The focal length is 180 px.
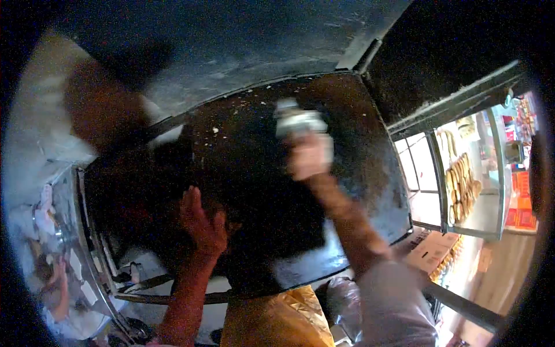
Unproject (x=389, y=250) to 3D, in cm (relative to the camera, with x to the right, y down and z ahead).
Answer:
(35.9, 22.8, 42.5)

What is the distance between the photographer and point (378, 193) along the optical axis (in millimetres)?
461

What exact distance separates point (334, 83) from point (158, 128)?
0.61m

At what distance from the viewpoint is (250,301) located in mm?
456

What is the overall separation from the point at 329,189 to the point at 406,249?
0.37m

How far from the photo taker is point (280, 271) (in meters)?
0.45

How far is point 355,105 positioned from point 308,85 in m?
0.17

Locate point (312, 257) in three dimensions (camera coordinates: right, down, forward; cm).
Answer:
(11.1, 22.7, 45.0)

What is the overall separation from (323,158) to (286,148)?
0.10m

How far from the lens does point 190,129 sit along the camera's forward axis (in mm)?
487

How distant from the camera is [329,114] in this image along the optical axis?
1.604 ft

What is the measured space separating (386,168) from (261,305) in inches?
23.11

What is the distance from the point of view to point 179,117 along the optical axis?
49.2cm

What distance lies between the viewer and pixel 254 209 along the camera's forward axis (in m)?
0.45

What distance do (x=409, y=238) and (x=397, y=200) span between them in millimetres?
147

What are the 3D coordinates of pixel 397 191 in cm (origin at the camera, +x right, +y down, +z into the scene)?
(40.0, 4.8, 46.6)

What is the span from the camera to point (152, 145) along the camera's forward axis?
48.4 cm

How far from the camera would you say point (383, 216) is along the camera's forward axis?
45.0 centimetres
